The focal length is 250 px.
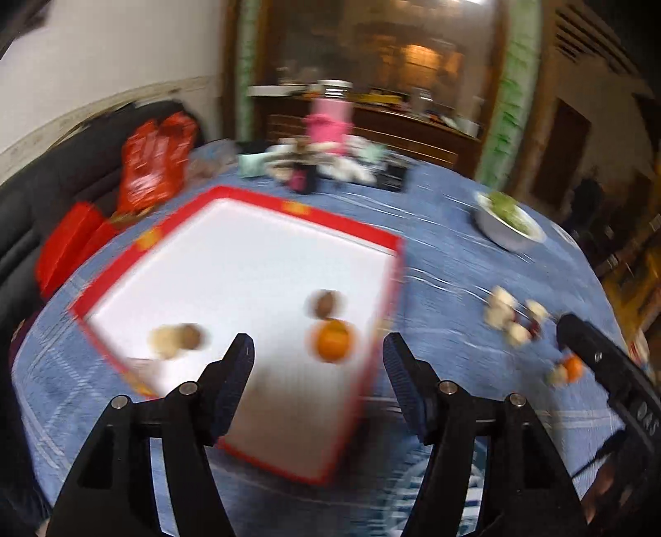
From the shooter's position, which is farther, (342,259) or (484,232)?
(484,232)

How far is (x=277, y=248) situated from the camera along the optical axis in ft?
0.921

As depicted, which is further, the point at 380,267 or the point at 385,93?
the point at 385,93

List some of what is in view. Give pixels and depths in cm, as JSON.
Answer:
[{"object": "round orange tangerine", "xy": [332, 340], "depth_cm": 17.6}, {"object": "shallow red-rimmed white tray", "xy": [336, 221], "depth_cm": 30.3}]

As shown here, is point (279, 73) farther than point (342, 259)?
Yes

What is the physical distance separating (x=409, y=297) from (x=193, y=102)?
1.743 metres

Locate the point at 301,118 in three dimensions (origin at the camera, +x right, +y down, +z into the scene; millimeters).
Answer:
(-83, -773, 1132)

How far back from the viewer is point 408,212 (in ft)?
1.224

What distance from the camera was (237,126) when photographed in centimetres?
145.4

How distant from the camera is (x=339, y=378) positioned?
18.0 centimetres

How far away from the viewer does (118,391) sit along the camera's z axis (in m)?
0.138

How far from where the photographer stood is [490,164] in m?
1.045

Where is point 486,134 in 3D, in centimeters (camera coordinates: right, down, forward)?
(78.0, -63.2, 86.9)

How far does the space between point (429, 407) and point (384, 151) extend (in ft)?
1.919

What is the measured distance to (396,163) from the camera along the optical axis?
1.384 feet

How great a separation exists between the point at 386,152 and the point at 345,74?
0.960m

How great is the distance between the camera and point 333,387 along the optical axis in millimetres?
174

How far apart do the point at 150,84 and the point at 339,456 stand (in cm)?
166.6
